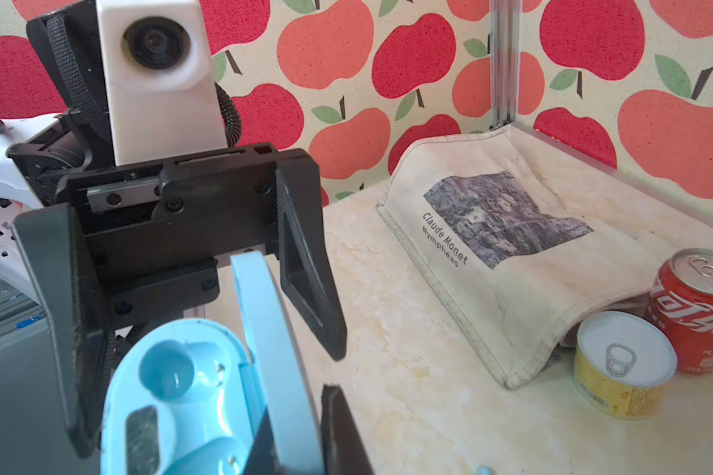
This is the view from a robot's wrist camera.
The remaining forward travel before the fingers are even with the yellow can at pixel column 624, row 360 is 19.7 cm.
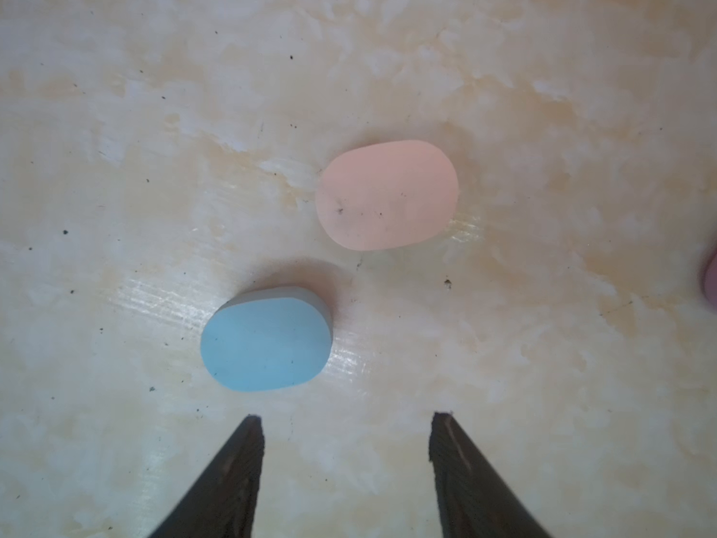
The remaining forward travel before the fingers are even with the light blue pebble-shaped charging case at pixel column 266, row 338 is 5.0 cm.
